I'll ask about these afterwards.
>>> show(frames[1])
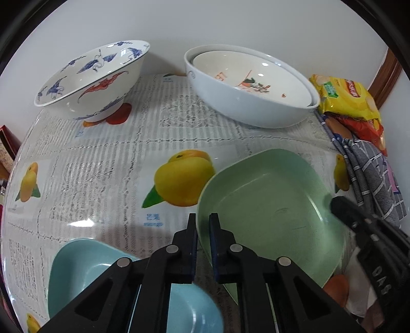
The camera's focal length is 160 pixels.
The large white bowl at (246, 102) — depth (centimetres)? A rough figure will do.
14

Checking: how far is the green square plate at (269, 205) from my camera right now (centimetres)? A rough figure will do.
15

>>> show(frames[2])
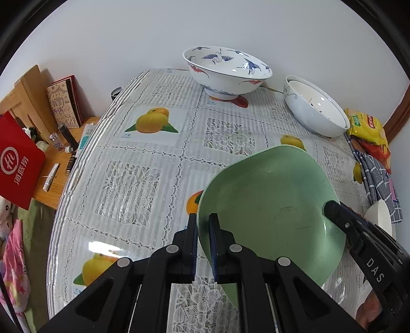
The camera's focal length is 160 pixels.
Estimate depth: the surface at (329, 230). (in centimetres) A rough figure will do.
13

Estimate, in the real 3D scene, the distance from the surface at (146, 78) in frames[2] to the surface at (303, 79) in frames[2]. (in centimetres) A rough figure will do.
42

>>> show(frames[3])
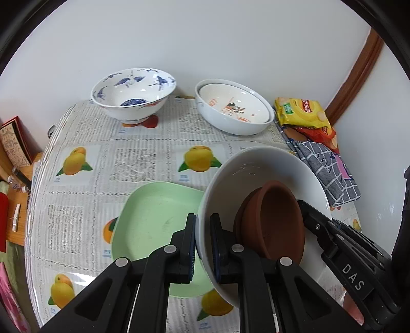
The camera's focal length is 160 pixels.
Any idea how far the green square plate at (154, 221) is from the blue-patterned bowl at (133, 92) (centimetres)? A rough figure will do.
32

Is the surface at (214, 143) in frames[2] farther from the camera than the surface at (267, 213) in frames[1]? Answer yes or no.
yes

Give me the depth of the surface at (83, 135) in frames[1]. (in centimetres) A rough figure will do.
17

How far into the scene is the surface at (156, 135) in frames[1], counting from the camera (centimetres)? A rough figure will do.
18

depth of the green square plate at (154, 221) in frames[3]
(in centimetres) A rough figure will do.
21

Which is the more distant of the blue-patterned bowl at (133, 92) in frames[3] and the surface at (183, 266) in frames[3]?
blue-patterned bowl at (133, 92) in frames[3]

